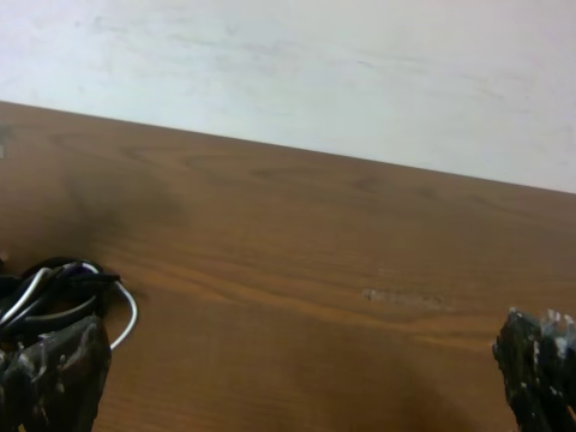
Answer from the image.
Say the depth of the surface at 275,335. I need it in mm. Answer: about 303 millimetres
Camera distance of the surface at 172,95, in mm? Answer: about 590 millimetres
Which of the surface at 214,287 and the surface at 333,25 is the camera farther from? Answer: the surface at 333,25
What's the camera depth reading for the surface at 95,190, in mm? Answer: about 457 millimetres
Please tell me the depth of the surface at 269,37 as seen from the camera. I need it in mm. Answer: about 521 millimetres
What depth would a depth sensor at the camera report for the surface at 67,149, in mm? Answer: about 534 millimetres
How far from the surface at 275,335 is the surface at 214,287, in mm? Answer: about 73 millimetres
how far is the surface at 67,149 from the surface at 333,25 in real life
I need it in mm. Answer: about 393 millimetres
